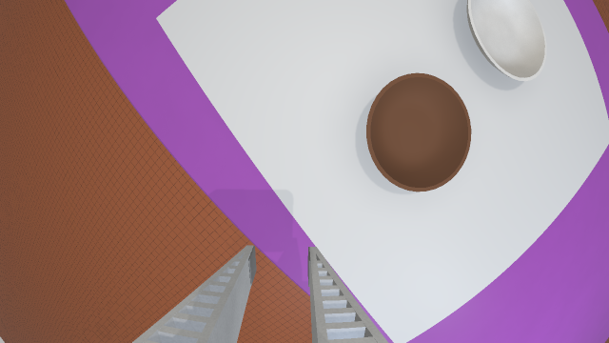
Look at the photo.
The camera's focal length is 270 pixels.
The bowl near x=419, y=131 is how far from the camera? [inches] Roughly is fine. Use a full sentence. From the viewpoint of this photo, the bowl near x=419, y=131 is 8 inches away.
camera to the point at x=379, y=18 distance pls
[inches] Roughly is fine. Use a full sentence. In this image, the depth of the point at x=379, y=18 is roughly 7 inches.
how far away is the point at x=422, y=101 from the camera in this shot
[inches] Roughly is fine. Use a full sentence. The camera is separated from the point at x=422, y=101 by 8 inches.
Distance between the bowl near x=419, y=131 and the point at x=136, y=107 please
[inches] Roughly is fine. Use a full sentence. The segment joining the bowl near x=419, y=131 and the point at x=136, y=107 has a length of 9 inches.
Tell me the distance from the viewpoint to the point at x=378, y=175. [inches] Roughly is fine. Use a full sentence. Relative to the camera, the point at x=378, y=175 sits at a depth of 8 inches.
Determine the distance from the point at x=379, y=18 to the point at x=378, y=175. [inches] Roughly is fine. Use a full sentence. The vector from the point at x=379, y=18 to the point at x=378, y=175 has a length of 5 inches.
Please report the distance between the lens and the point at x=172, y=123. [inches] Roughly is fine. Use a full sentence. The camera is separated from the point at x=172, y=123 by 8 inches.
The point at x=214, y=207 is further than the point at x=407, y=93 by how much? [inches] Roughly is fine. Use a full sentence. Behind the point at x=407, y=93, at a greater camera distance, sits the point at x=214, y=207, by 28 inches.
